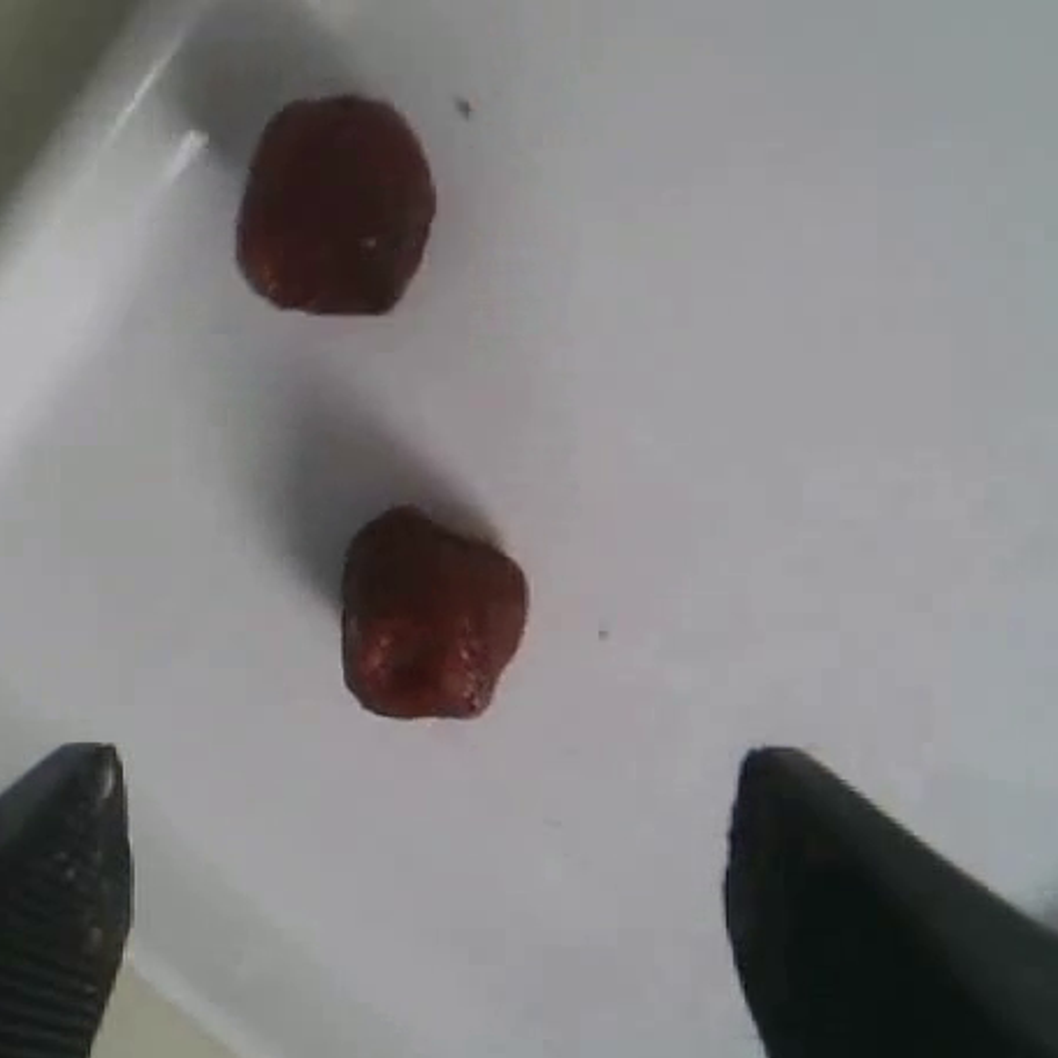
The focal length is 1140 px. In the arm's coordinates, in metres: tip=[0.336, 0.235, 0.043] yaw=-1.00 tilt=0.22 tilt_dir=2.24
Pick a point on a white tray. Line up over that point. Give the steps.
White tray: pixel (803, 351)
Where the gripper would land: (475, 664)
Gap right in the picture ≈ 0.038 m
Gap up in the picture ≈ 0.039 m
Picture right, in the arm's axes = (cos(yaw), sin(yaw)) = (cos(-1.00), sin(-1.00)) = (0.540, -0.841)
Picture up, in the arm's axes = (-sin(yaw), cos(yaw)) = (0.841, 0.540)
Move = gap right · picture right + gap up · picture up = 0.038 · (0.540, -0.841) + 0.039 · (0.841, 0.540) = (0.053, -0.011) m
New position = tip + move = (0.336, 0.235) + (0.053, -0.011) = (0.389, 0.224) m
Length of the move = √(0.053² + (-0.011)²) = 0.054 m
Already lined up (within 0.02 m)? 0.054 ≥ 0.02, so no
